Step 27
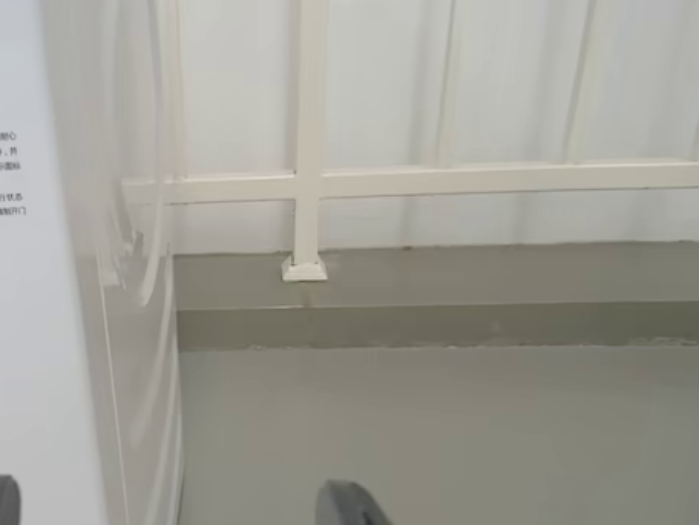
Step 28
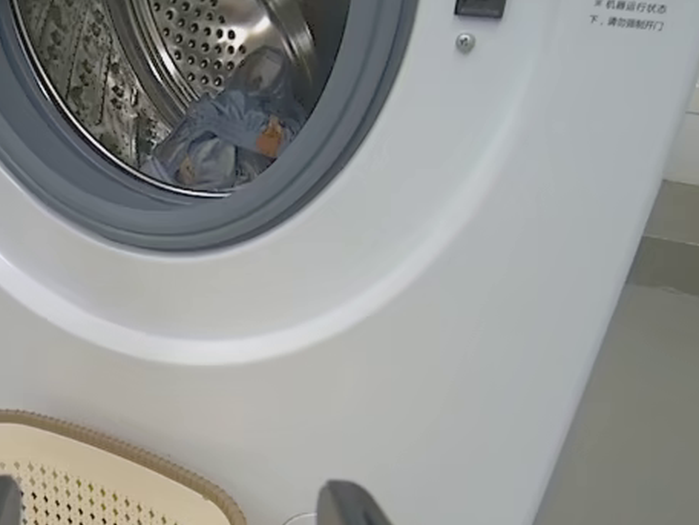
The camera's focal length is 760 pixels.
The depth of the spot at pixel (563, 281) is 395 mm.
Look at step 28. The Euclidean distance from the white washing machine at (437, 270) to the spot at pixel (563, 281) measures 57 mm.
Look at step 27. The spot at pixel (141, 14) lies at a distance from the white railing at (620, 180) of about 826 mm.
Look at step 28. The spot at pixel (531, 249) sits 393 mm from the camera.
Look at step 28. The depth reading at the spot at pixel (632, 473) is 775 mm.
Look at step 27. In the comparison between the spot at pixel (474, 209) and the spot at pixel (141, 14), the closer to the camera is the spot at pixel (141, 14).
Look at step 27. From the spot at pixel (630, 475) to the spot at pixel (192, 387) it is 530 mm.
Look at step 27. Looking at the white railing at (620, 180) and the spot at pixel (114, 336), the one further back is the white railing at (620, 180).
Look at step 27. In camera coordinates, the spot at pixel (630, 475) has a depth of 903 mm.
